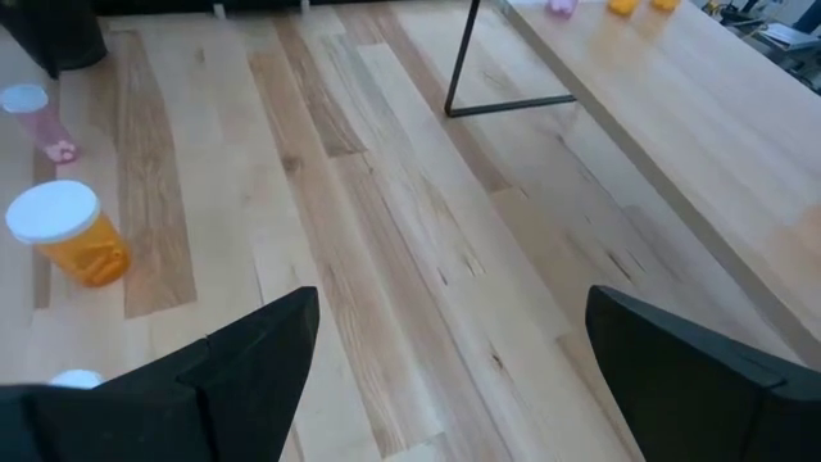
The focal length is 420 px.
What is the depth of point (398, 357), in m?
0.297
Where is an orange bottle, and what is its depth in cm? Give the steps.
Pixel: (58, 222)
Opposite edges: (52, 260), (96, 197)
Span in the image = √((96 − 52)² + (260 − 197)²) = 77 px
Physical span ≈ 4.9 cm
Distance from the camera = focal length × physical span ÷ span in the image = 420 × 4.9 ÷ 77 = 26.7 cm
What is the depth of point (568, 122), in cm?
49.7
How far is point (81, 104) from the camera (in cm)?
39.5
